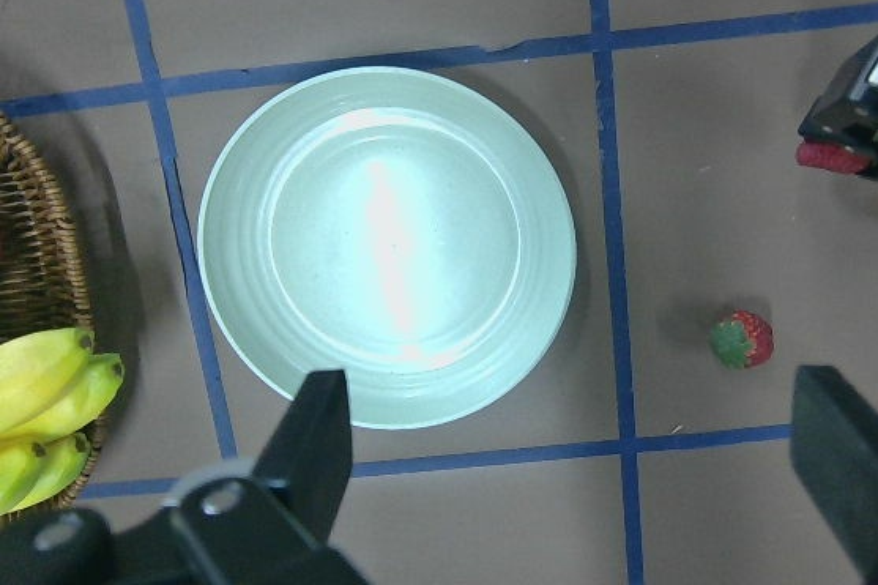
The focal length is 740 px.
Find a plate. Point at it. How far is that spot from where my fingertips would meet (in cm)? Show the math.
Where the fingertips would meet: pixel (569, 382), depth ≈ 15.9 cm
Plate: pixel (386, 234), depth ≈ 40.4 cm
Forward = object depth - fingertip depth = 40.4 - 15.9 = 24.5 cm
Right of the fingertips ≈ -8.3 cm
Down from the fingertips ≈ -2.2 cm
Distance = √(forward² + right² + down²) = √(24.5² + (-8.3)² + (-2.2)²) = 26.0 cm
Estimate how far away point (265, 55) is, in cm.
38.9
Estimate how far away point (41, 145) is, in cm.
40.1
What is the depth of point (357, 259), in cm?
40.7
